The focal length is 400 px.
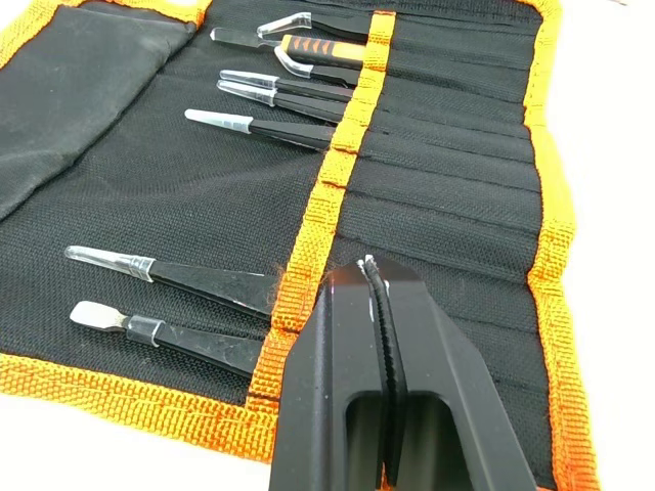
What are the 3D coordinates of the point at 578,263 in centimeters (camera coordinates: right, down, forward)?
(7.3, 0.6, 11.5)

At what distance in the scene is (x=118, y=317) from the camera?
100 millimetres

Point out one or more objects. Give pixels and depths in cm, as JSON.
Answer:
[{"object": "orange inner strip", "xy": [325, 195], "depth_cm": 12.3}]

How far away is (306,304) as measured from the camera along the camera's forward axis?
0.101 m

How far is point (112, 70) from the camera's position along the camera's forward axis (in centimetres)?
16.1

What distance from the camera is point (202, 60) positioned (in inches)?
6.79

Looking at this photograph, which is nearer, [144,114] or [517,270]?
[517,270]

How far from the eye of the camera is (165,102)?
0.156 meters

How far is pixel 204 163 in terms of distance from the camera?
0.443 ft

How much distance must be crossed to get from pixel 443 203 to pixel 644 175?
8.1 cm

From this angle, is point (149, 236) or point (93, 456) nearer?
point (93, 456)

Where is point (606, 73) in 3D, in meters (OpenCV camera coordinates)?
(0.130, -0.079, 0.183)

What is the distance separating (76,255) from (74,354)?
1.12 inches

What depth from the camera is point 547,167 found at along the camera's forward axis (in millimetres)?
136

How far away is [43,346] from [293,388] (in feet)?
0.244

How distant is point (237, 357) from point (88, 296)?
0.147 ft

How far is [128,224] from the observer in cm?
11.6

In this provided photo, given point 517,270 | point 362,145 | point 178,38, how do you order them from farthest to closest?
point 178,38, point 362,145, point 517,270
